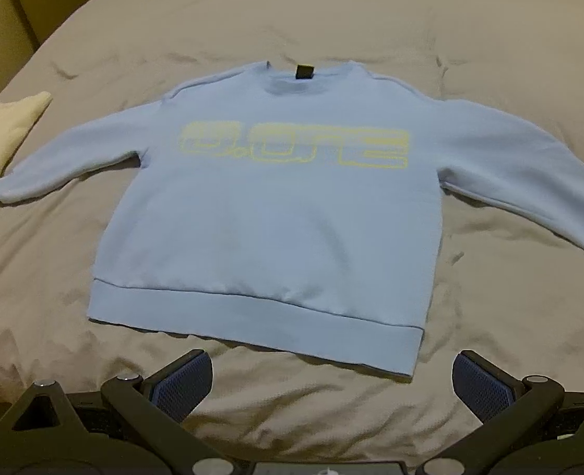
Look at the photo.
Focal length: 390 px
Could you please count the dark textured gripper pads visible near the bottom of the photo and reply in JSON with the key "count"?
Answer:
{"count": 2}
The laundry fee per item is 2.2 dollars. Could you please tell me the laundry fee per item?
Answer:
The laundry fee is 2.2 dollars per item.
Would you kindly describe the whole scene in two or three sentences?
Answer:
A light blue long-sleeved sweatshirt with yellow lettering across the chest lies spread out on wrinkled beige fabric. A piece of cream-coloured material is partly visible at the left edge. Dark parts of a gripper with textured pads can be seen along the bottom.
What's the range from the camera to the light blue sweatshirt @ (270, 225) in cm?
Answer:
54.5
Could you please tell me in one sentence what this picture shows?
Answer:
A light blue sweatshirt with yellow lettering is laid out flat on a wrinkled beige fabric surface.
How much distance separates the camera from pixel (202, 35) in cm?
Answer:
82.9
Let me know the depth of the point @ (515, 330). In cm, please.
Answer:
42.7
